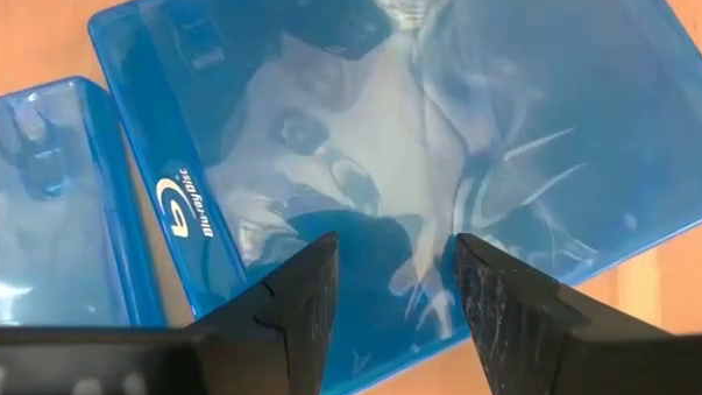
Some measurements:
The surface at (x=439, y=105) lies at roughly 13.8 cm from the camera.
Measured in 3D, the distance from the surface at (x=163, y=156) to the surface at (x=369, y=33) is 8.6 cm.
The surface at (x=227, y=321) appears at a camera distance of 6.1 cm.
